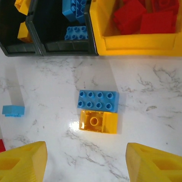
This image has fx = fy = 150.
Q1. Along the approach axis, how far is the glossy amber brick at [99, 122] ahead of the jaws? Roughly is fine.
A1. 116mm

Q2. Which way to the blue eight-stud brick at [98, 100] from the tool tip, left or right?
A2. right

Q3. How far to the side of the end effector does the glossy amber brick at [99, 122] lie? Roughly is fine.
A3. 18mm to the right

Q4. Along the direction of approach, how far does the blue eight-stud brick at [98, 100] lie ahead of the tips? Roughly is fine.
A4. 138mm

